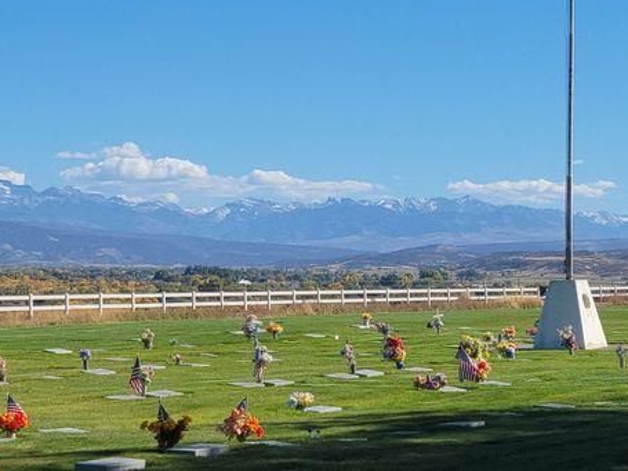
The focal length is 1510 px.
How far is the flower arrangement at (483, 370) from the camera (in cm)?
2701.6
